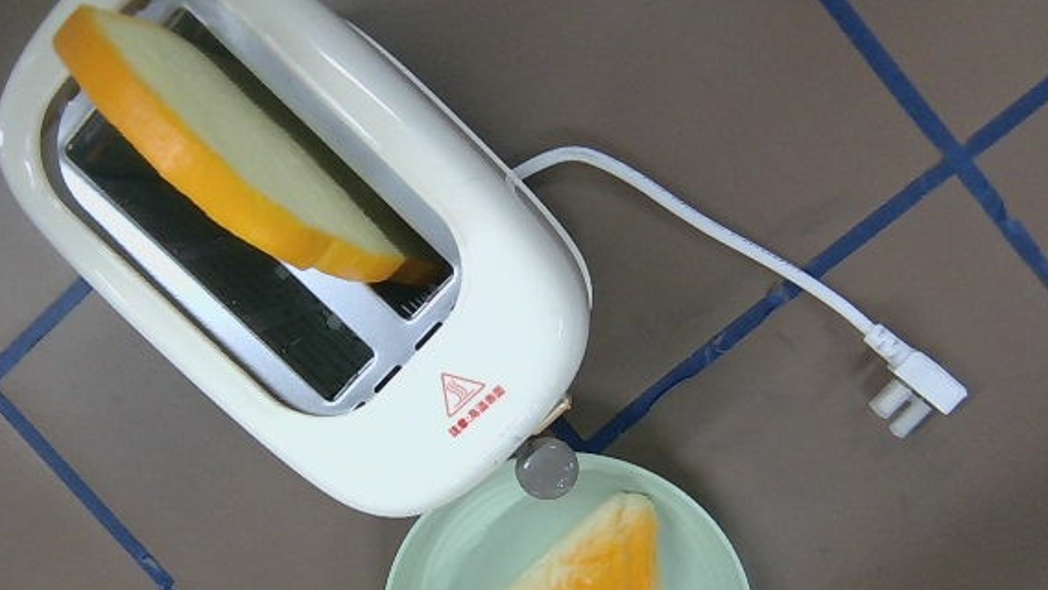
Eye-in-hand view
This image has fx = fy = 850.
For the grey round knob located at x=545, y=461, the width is 1 inch.
